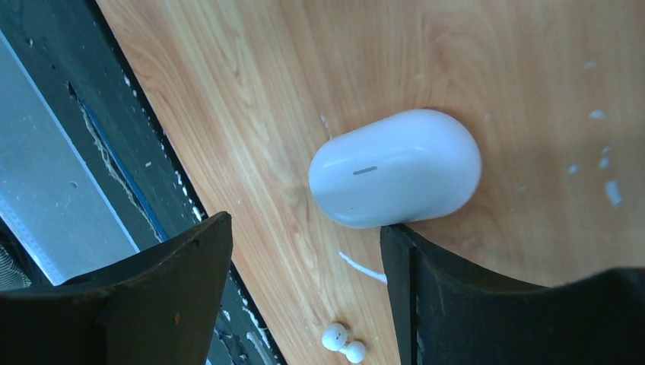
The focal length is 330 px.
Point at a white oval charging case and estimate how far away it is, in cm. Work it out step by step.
Position in the image: (395, 172)
Opposite edges: (308, 180), (480, 155)
Size in pixels = sqrt((480 - 308)^2 + (180 - 155)^2) = 174 px
Real size: about 6.3 cm
Distance from the camera = focal length * real size / size in pixels = 330 * 6.3 / 174 = 11.9 cm
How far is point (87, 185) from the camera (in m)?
0.301
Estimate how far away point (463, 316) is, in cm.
6.2
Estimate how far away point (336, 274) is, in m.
0.186
